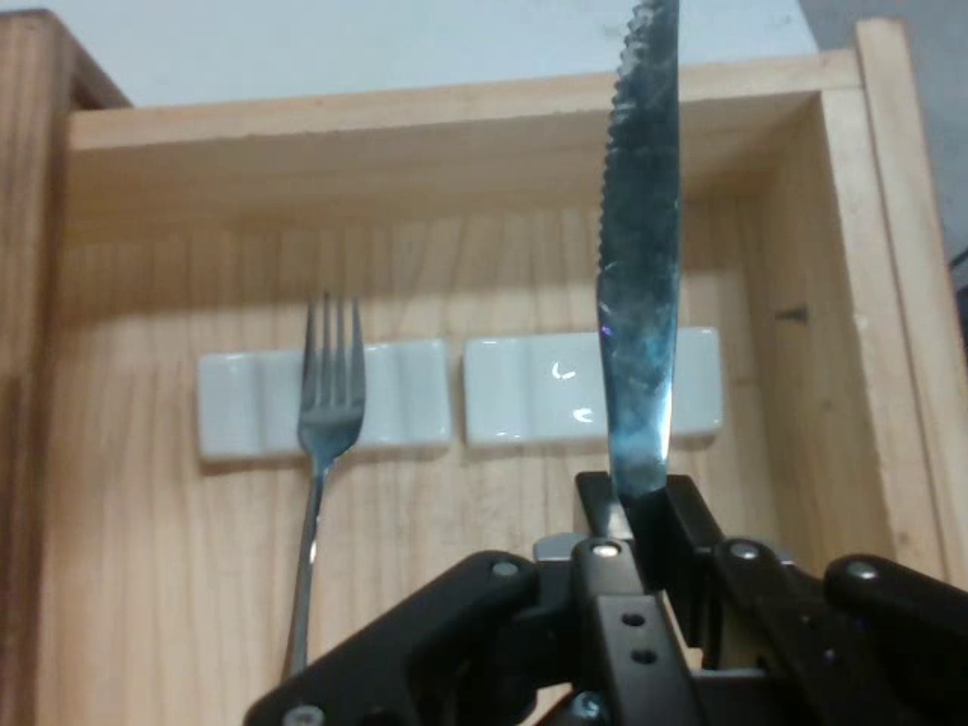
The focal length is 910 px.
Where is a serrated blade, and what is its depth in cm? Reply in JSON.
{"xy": [640, 195], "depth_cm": 17.1}
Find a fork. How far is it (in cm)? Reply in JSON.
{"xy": [335, 392], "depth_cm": 38.2}
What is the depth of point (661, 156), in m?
0.170
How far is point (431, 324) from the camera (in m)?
0.410
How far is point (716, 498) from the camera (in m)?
0.385
